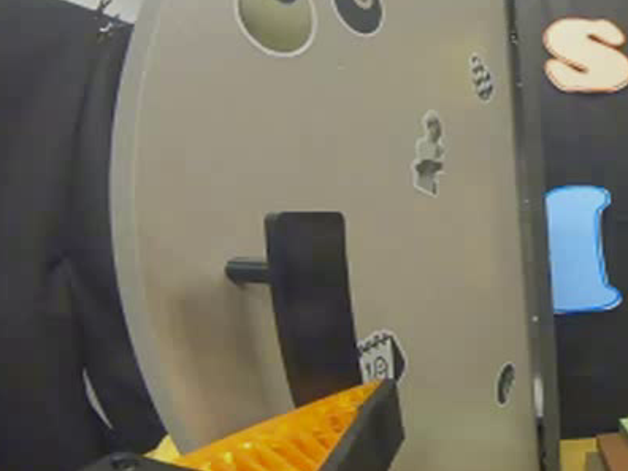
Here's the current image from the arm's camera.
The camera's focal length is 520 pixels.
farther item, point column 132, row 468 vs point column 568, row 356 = point column 568, row 356
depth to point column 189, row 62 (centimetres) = 17.1
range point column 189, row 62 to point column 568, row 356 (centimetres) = 91.8
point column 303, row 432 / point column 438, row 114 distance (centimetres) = 24.0
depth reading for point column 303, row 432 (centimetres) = 13.0
